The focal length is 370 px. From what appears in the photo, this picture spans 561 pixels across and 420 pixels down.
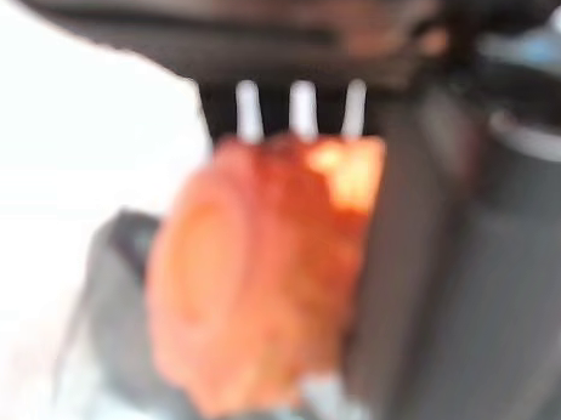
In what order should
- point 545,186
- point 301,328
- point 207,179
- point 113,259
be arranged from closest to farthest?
point 545,186
point 301,328
point 207,179
point 113,259

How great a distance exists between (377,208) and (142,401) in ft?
0.518

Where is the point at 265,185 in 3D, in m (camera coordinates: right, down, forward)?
(-0.003, -0.006, 0.084)

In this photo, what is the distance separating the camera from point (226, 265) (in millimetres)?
84

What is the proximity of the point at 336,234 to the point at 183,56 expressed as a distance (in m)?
0.044

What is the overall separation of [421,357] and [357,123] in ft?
0.256

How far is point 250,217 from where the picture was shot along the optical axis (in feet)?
0.267

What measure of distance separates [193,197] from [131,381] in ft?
0.384

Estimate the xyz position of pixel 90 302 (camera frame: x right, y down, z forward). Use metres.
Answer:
(-0.086, 0.042, 0.176)

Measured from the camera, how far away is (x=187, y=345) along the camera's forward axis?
0.092 metres

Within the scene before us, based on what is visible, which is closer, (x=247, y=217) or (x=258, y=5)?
(x=258, y=5)

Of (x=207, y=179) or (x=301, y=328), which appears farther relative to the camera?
(x=207, y=179)

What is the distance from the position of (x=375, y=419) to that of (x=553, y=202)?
0.047 m

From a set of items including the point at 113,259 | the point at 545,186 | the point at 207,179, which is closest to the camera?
the point at 545,186

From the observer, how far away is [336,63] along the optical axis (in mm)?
65

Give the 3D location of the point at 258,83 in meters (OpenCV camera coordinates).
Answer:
(-0.005, -0.031, 0.089)

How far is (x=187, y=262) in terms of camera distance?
94mm

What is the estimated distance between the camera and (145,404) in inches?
6.65

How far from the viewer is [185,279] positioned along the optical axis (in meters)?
0.094

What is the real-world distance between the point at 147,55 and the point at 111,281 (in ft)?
0.442

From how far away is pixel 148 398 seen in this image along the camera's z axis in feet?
0.551

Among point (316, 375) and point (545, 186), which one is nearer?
point (545, 186)

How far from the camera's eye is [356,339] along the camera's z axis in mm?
70
